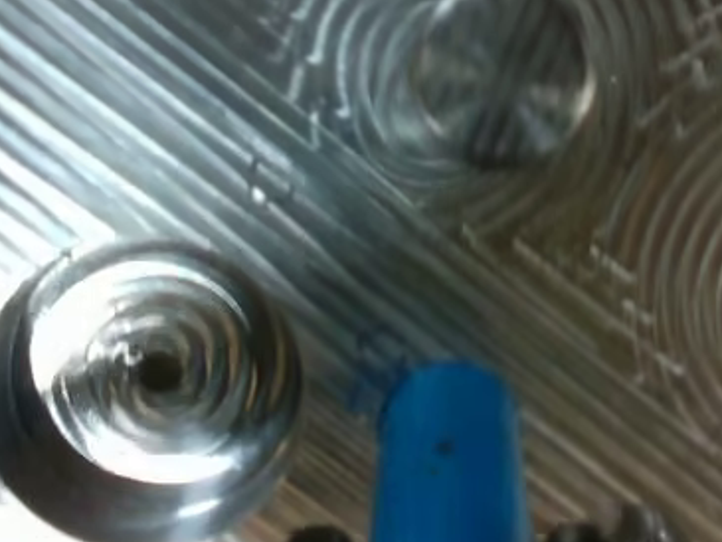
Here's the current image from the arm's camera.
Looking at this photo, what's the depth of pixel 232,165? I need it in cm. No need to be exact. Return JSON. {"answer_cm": 15}
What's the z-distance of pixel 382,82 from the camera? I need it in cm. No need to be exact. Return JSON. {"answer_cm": 15}
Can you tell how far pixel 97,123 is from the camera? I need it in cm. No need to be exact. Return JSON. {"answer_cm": 15}
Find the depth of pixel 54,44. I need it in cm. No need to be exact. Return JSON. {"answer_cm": 15}
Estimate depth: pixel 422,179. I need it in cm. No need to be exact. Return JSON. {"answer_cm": 15}
